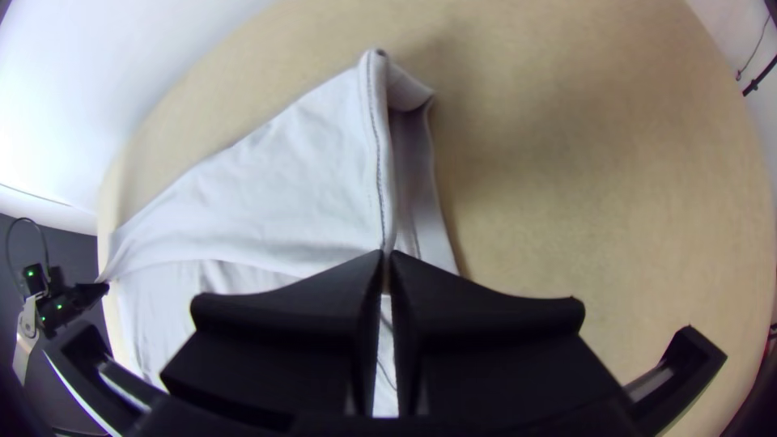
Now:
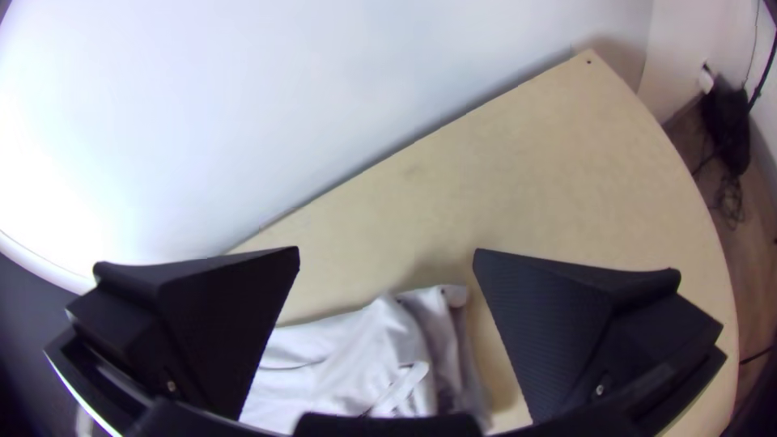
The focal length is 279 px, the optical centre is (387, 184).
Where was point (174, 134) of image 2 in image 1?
out of view
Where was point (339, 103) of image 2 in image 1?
out of view
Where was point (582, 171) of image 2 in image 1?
out of view
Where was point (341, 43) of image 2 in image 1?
out of view
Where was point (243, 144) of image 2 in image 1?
out of view
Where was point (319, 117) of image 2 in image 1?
out of view
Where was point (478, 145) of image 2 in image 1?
out of view
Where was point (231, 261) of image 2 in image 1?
on the gripper
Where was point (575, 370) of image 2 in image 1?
on the gripper
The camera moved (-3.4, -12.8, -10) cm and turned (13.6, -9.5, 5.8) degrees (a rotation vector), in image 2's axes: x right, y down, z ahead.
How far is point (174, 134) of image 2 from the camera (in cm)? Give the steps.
Match in image 1: out of view, so can't triangulate
Depth by eye ~ 28.8 cm
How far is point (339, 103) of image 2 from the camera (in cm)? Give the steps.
Match in image 1: out of view, so can't triangulate
Depth by eye ~ 33.8 cm
